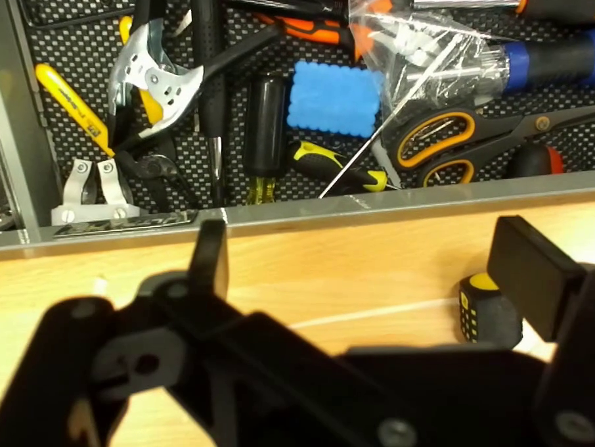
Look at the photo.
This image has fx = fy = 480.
**How much jaw opening does the blue block at [334, 94] require? Use cm. Round it. Number only.**
5

**Check the length of the blue block at [334, 94]. Use cm. Round it. Number only.**
7

